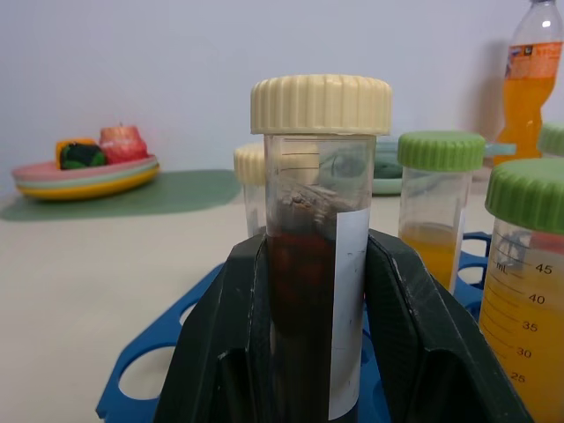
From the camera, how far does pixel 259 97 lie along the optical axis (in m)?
0.077

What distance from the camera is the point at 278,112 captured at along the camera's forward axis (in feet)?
0.243

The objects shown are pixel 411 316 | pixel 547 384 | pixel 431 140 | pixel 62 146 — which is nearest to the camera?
pixel 411 316

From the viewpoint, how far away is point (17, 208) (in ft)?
1.558

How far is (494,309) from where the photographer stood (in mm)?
105

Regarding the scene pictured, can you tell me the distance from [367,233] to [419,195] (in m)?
0.077

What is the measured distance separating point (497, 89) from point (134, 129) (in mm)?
581

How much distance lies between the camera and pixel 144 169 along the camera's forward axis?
50.7 cm

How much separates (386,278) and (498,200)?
0.046m

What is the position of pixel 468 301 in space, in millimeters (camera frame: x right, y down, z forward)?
(86, 41, 160)

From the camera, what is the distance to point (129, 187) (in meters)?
0.499

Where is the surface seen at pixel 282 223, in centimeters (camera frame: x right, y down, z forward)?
(0.0, 0.3, 8.2)

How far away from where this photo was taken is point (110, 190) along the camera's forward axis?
0.476 m

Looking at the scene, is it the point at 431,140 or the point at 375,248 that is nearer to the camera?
the point at 375,248

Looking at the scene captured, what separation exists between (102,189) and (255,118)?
0.453 meters

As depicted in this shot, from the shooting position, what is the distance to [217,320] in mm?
63

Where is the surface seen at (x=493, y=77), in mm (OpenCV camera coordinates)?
(331, -212, 543)

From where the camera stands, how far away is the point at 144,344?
5.47 inches

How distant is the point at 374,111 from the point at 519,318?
7.4 cm

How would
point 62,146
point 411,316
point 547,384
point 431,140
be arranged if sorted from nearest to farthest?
point 411,316 < point 547,384 < point 431,140 < point 62,146

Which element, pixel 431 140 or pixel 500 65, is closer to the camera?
pixel 431 140

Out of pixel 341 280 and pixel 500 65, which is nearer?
pixel 341 280

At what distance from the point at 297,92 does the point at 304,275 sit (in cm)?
4.0
